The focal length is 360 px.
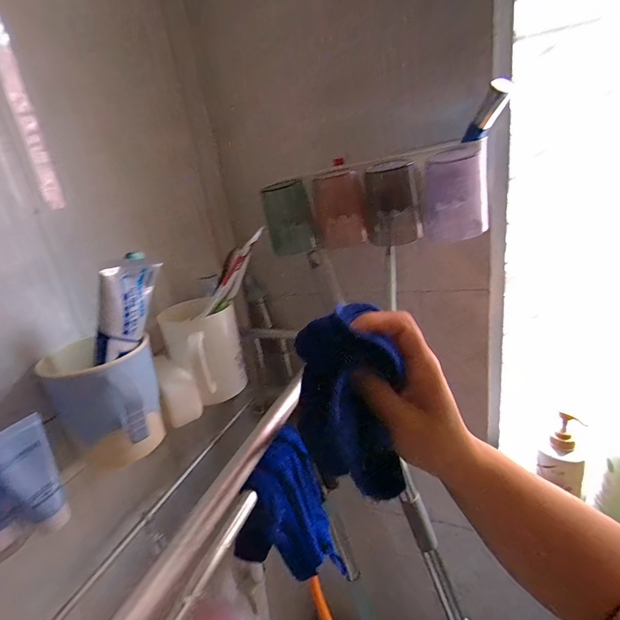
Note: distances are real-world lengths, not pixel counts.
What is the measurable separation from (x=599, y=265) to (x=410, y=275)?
0.240m

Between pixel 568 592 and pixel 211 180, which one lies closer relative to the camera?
pixel 568 592

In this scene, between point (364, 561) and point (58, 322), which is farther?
point (364, 561)

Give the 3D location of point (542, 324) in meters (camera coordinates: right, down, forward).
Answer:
(0.457, 0.029, 0.705)

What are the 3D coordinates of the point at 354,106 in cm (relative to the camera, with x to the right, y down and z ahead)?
(6.6, -30.1, 53.2)

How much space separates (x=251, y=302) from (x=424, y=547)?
0.449 m

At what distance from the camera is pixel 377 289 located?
0.614 metres

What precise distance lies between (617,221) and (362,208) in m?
0.256

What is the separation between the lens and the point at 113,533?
376mm

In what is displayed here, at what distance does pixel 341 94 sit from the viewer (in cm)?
54.0

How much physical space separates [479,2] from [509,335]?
625 mm

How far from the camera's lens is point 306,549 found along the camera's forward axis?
0.418 m

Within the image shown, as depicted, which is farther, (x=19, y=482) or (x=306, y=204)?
(x=306, y=204)

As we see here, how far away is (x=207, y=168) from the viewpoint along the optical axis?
0.536m

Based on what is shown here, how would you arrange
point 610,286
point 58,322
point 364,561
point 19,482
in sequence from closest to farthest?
point 19,482 < point 58,322 < point 610,286 < point 364,561

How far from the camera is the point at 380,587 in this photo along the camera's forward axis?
0.837 meters

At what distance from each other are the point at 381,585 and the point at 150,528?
0.703 metres

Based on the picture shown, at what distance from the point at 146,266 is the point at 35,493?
188 millimetres

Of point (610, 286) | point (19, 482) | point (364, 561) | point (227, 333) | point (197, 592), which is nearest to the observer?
point (19, 482)

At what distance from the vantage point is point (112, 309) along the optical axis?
28.5 cm

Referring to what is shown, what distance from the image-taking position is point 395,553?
0.854 m

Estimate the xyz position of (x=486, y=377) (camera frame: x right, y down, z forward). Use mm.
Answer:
(264, 101, 537)

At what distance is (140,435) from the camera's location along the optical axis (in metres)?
0.299
